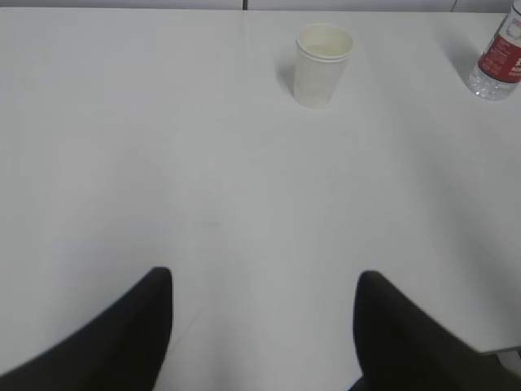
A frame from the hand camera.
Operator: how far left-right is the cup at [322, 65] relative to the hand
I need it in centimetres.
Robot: The horizontal offset in the image from the tool tip to the cup at [322, 65] is 6.9 cm right.
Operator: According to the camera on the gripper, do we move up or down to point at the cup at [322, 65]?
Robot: In image space, the end effector points at the cup at [322, 65] after moving up.
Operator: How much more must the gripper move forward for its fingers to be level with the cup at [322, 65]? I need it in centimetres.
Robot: Along where the gripper points, the separation between its tips and the cup at [322, 65] is 39.4 cm.
